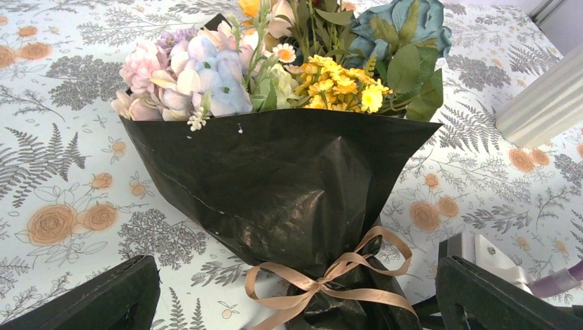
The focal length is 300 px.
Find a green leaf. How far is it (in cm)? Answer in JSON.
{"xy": [339, 18], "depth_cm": 30.4}
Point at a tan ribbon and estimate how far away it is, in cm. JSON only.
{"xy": [290, 305], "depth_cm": 25.1}
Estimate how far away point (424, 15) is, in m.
0.318
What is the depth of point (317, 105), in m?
0.252
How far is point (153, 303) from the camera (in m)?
0.093
